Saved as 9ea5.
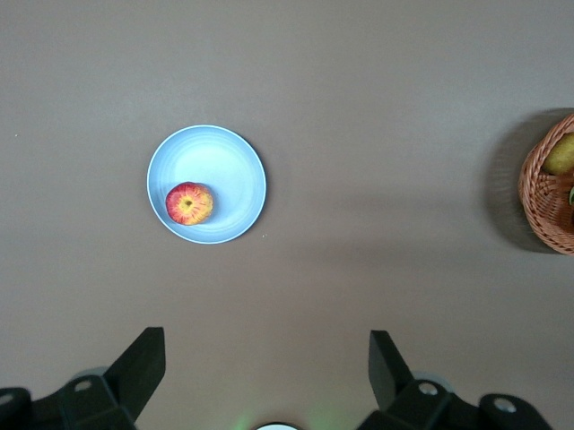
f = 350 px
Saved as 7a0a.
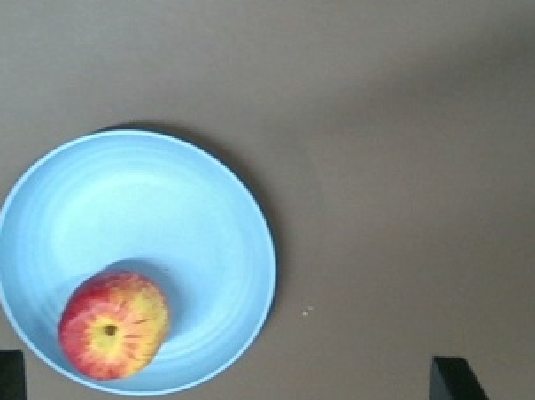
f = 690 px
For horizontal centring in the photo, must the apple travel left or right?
Right
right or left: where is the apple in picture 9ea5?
Left
